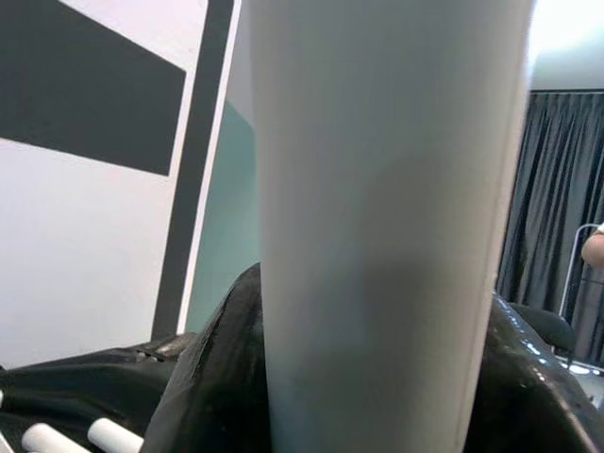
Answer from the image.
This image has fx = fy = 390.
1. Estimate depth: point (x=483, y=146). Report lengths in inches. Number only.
2.2
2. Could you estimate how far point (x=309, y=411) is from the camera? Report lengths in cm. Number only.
5.7
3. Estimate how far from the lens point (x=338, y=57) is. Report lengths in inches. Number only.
2.1
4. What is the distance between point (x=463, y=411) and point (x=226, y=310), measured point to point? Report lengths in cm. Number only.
4.1
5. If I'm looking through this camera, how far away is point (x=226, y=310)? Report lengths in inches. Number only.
2.6
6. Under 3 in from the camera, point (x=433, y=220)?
Yep
